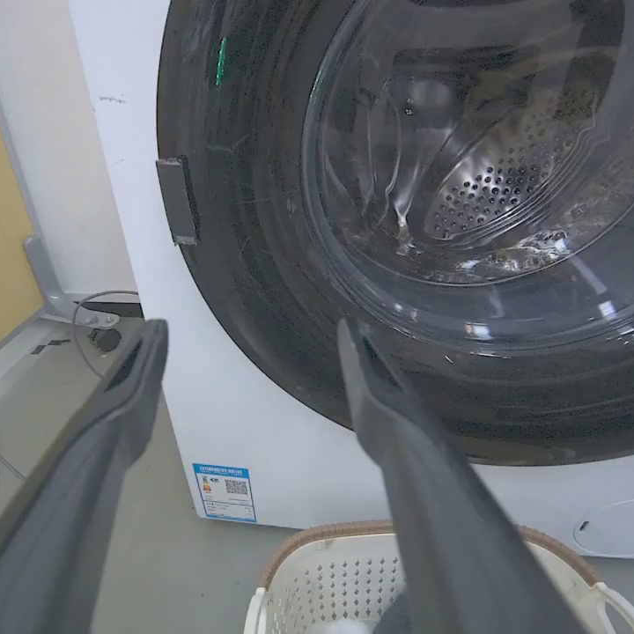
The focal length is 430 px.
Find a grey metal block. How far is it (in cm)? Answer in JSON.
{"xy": [177, 201], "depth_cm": 30.7}
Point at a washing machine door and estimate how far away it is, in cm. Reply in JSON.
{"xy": [248, 290], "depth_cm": 34.5}
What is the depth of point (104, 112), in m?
0.31
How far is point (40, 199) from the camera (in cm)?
101.1
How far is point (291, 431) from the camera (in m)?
0.46
